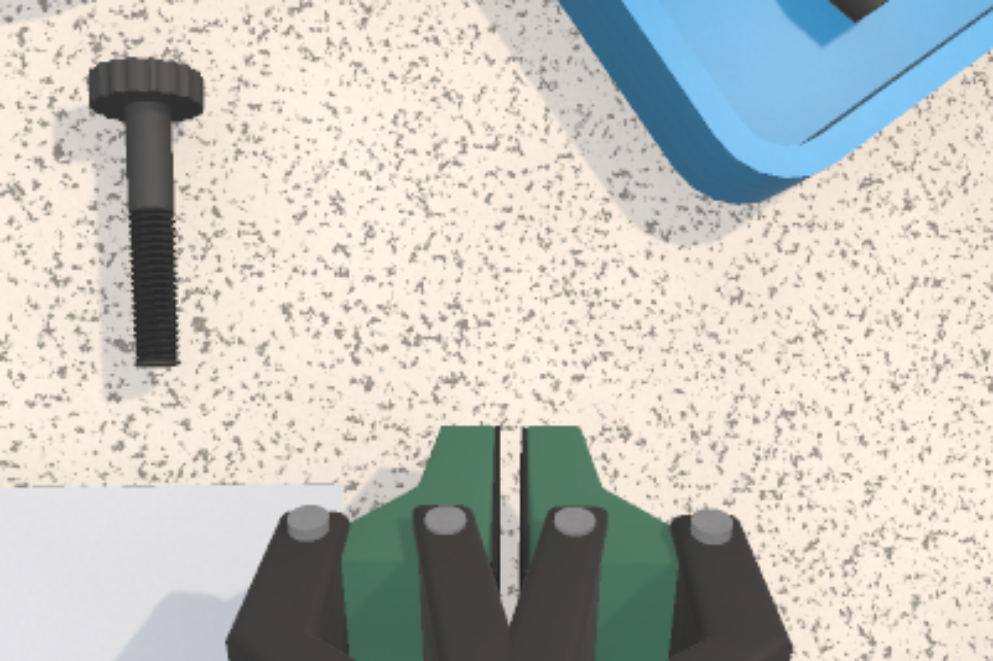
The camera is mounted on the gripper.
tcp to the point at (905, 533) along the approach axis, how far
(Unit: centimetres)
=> Roughly 1.4 cm.
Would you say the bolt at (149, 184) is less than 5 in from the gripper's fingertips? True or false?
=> True.
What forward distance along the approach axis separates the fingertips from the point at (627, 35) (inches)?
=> Around 1.4 in to go.
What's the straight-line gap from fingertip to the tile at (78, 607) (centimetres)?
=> About 5.8 cm straight-line.
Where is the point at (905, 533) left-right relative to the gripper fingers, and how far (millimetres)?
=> Should be 61 mm right.
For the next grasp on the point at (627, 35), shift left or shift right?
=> Confirmed: right.
